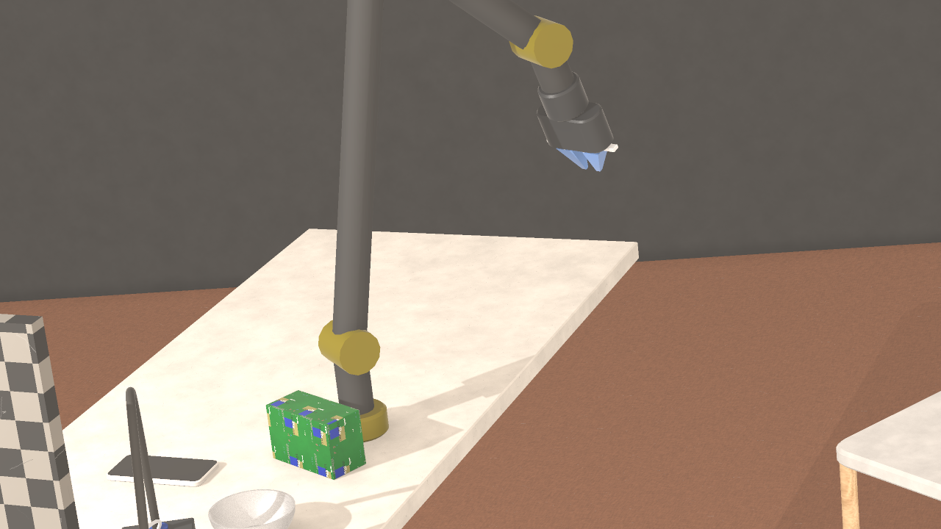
the box at (x=316, y=434) depth estimate: 3.3 metres
the spot at pixel (x=906, y=468) depth value: 4.1 metres
range the box at (x=316, y=434) to the phone at (x=167, y=470): 0.2 metres
3D distance between the spot at pixel (x=791, y=330) and the spot at pixel (x=349, y=372): 2.7 metres
the spot at pixel (x=363, y=100) z distance from camera: 3.3 metres
depth to the phone at (x=167, y=470): 3.3 metres
sensor-to-spot at pixel (x=349, y=372) distance: 3.3 metres
closer to viewer the spot at pixel (x=456, y=418) vs the spot at pixel (x=791, y=330): the spot at pixel (x=456, y=418)
